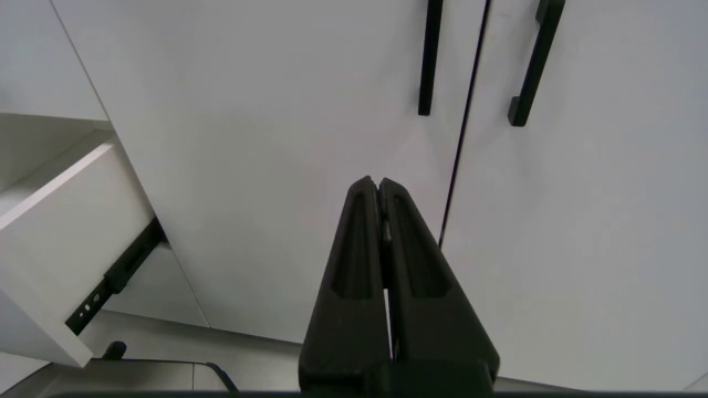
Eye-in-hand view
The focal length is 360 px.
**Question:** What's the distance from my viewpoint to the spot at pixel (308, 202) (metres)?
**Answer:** 0.406 m

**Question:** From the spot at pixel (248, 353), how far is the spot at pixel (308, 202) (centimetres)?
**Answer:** 45.3 cm

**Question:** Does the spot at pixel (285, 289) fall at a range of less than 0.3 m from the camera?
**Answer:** no

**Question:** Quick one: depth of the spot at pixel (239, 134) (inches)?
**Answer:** 14.4 in

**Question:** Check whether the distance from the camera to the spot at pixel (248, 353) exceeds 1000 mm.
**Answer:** no

